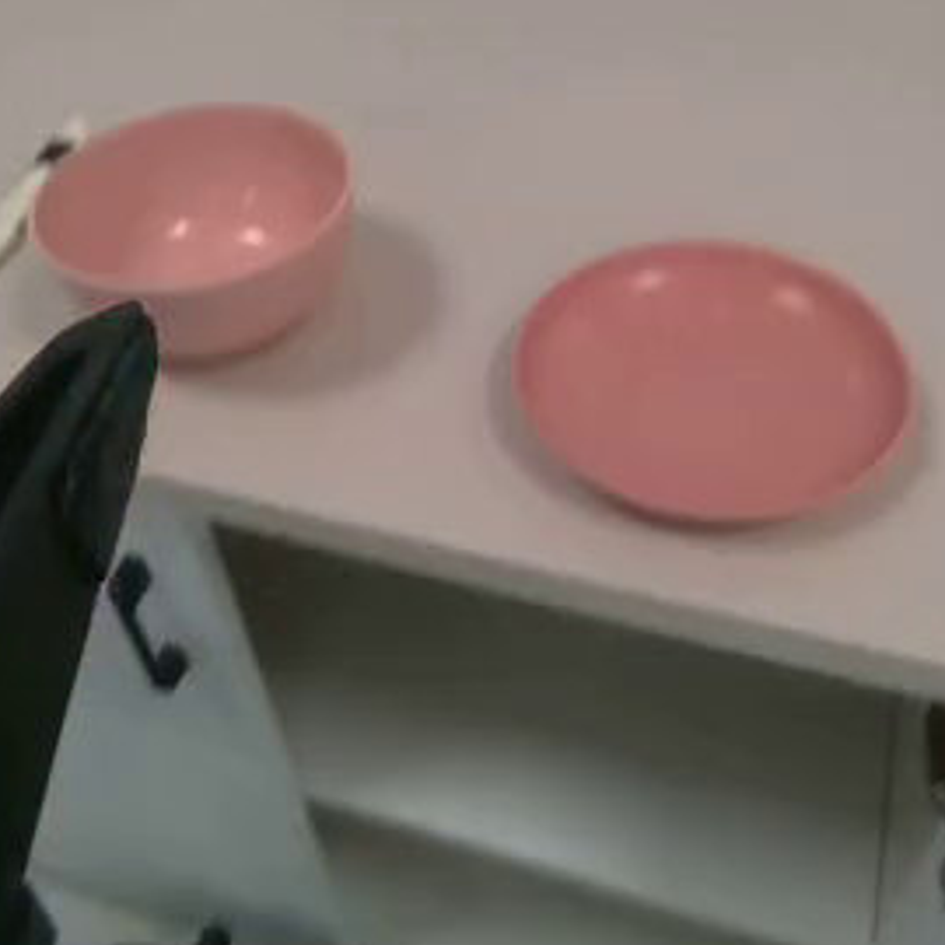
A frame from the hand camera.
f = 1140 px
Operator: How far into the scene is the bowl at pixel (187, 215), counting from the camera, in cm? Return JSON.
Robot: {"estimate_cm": 57.3}
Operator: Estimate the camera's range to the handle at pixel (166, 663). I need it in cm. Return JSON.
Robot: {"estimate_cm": 61.9}
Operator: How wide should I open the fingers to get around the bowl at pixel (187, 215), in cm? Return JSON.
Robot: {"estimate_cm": 14.3}
